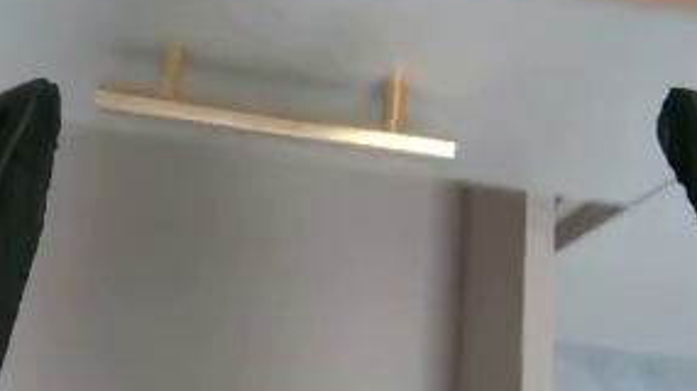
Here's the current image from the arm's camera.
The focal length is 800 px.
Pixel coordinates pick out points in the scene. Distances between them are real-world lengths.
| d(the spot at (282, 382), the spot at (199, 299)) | 3 in |
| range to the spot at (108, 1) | 12 in |
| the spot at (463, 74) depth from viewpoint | 14 in |
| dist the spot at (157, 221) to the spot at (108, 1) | 12 in |
